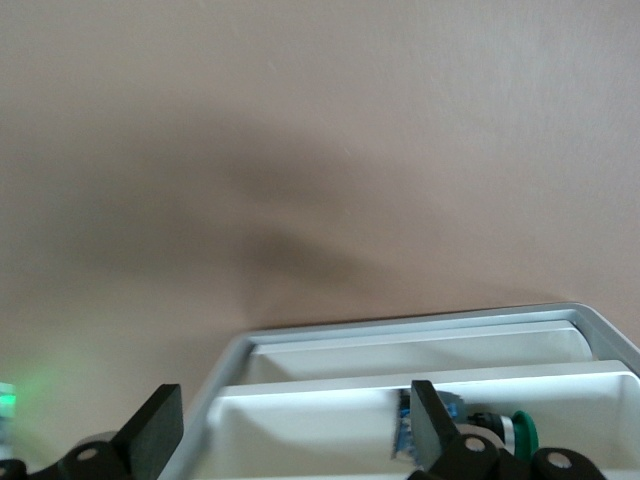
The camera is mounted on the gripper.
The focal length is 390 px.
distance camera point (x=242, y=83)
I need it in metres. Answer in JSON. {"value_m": 0.274}
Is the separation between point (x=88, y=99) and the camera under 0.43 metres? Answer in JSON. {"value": true}
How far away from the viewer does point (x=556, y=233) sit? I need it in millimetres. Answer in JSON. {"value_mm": 278}
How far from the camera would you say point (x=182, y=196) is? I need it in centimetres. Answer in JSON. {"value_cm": 31.3}
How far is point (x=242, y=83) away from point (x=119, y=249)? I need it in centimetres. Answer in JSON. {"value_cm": 18.3}
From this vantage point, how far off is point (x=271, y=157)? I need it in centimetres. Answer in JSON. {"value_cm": 29.1}
